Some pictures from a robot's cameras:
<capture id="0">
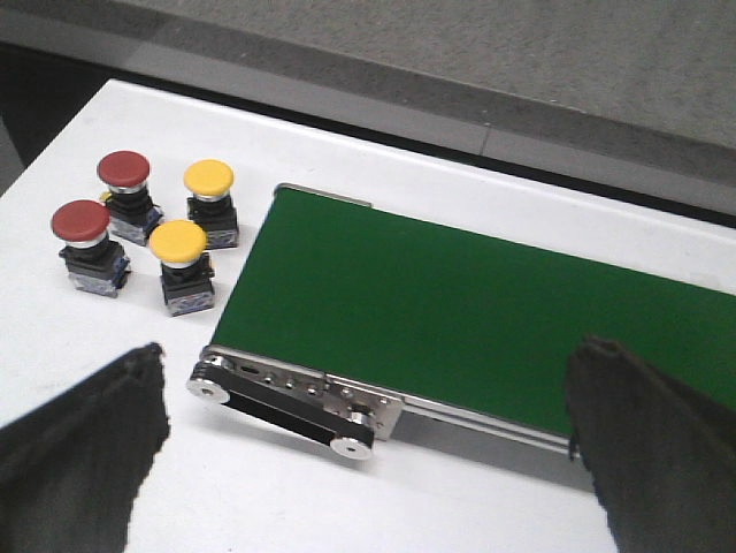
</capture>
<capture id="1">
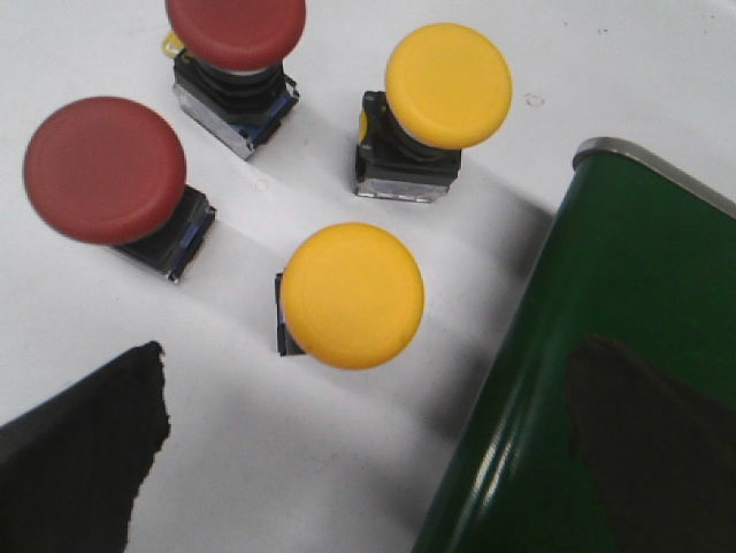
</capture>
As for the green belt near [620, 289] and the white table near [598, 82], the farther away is the white table.
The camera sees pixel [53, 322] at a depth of 201 mm.
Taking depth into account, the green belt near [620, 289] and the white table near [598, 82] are 135 mm apart.
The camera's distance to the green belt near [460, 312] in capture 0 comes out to 397 mm.
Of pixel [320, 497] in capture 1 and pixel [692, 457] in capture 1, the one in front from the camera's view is pixel [692, 457] in capture 1.
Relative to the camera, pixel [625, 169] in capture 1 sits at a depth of 176 mm.
